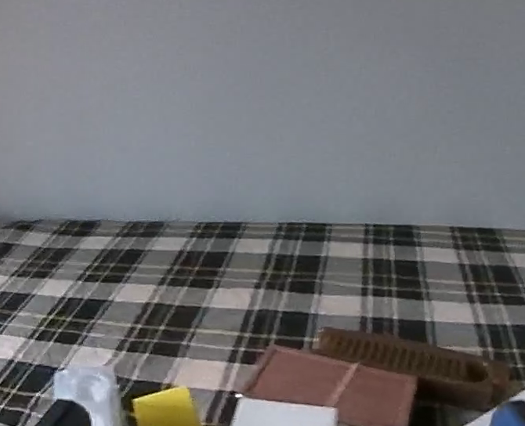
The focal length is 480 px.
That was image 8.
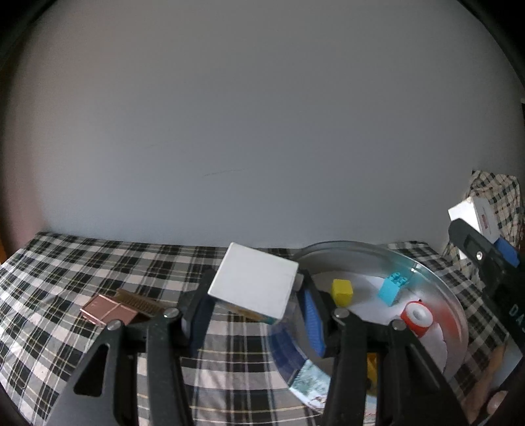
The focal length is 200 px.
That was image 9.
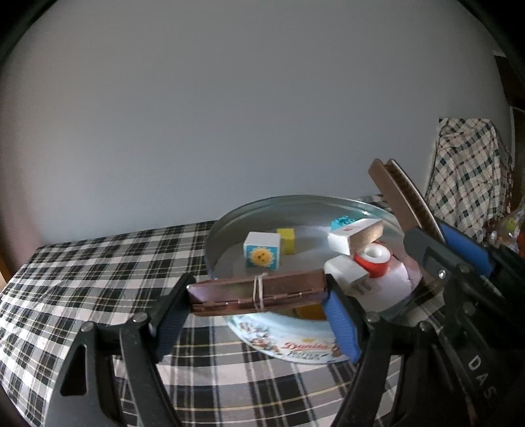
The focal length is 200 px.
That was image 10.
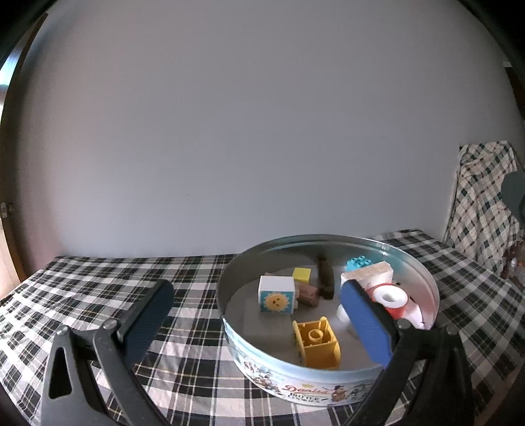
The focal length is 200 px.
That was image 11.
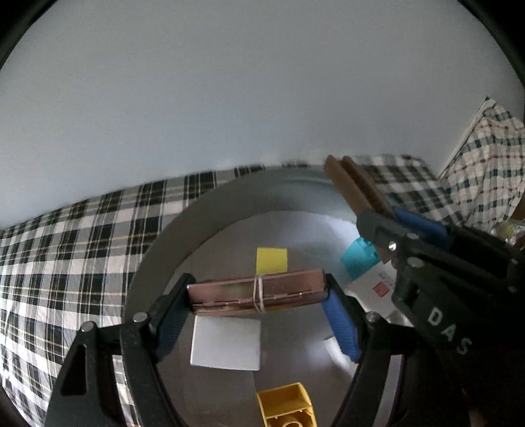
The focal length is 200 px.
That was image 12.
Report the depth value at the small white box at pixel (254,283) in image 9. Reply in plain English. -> The distance from the camera to the small white box at pixel (254,283) in image 9 comes out to 0.094 m.
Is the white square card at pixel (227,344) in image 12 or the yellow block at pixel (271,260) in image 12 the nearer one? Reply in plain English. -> Of the white square card at pixel (227,344) in image 12 and the yellow block at pixel (271,260) in image 12, the lower depth value goes to the white square card.
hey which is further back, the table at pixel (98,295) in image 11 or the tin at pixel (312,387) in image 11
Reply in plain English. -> For the table at pixel (98,295) in image 11 versus the tin at pixel (312,387) in image 11, the deeper object is the table.
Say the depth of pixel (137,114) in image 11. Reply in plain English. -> From where the picture was taken, pixel (137,114) in image 11 is about 0.344 m away.
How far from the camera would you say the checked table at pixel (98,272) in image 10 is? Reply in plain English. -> The checked table at pixel (98,272) in image 10 is at a depth of 0.270 m.
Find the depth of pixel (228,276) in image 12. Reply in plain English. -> The depth of pixel (228,276) in image 12 is 0.177 m.
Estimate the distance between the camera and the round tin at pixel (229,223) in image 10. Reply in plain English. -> Relative to the camera, the round tin at pixel (229,223) in image 10 sits at a depth of 0.289 m.
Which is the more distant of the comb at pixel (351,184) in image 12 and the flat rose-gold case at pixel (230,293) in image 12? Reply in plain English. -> Given the comb at pixel (351,184) in image 12 and the flat rose-gold case at pixel (230,293) in image 12, the farther one from the lens is the comb.
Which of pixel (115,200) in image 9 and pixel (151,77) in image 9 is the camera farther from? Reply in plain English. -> Comparing pixel (115,200) in image 9 with pixel (151,77) in image 9, the object at greater depth is pixel (115,200) in image 9.
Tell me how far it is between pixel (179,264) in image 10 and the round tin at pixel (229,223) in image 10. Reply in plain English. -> The real-world distance between pixel (179,264) in image 10 and the round tin at pixel (229,223) in image 10 is approximately 0.103 m.
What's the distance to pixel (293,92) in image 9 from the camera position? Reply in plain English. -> The picture puts pixel (293,92) in image 9 at a depth of 0.290 m.
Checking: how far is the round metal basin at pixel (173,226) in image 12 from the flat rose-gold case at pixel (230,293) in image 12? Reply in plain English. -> As the crow flies, the round metal basin at pixel (173,226) in image 12 to the flat rose-gold case at pixel (230,293) in image 12 is 0.072 m.
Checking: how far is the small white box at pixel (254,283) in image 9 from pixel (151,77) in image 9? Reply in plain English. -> A string stretched from the small white box at pixel (254,283) in image 9 to pixel (151,77) in image 9 would measure 0.381 m.
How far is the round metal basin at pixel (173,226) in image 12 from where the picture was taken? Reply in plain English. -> The round metal basin at pixel (173,226) in image 12 has a depth from the camera of 0.139 m.
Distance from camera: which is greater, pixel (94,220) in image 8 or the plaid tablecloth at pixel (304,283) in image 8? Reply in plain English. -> When pixel (94,220) in image 8 and the plaid tablecloth at pixel (304,283) in image 8 are compared by camera distance, the farther is pixel (94,220) in image 8.
